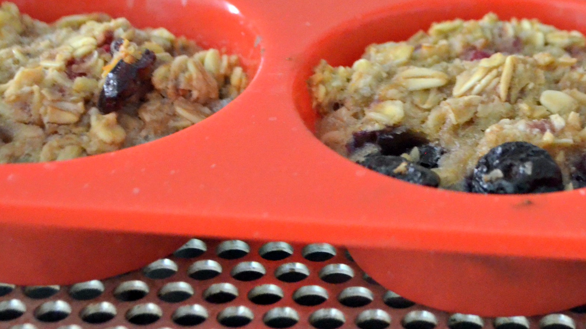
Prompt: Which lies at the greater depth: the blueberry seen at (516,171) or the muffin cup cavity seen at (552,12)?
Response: the muffin cup cavity

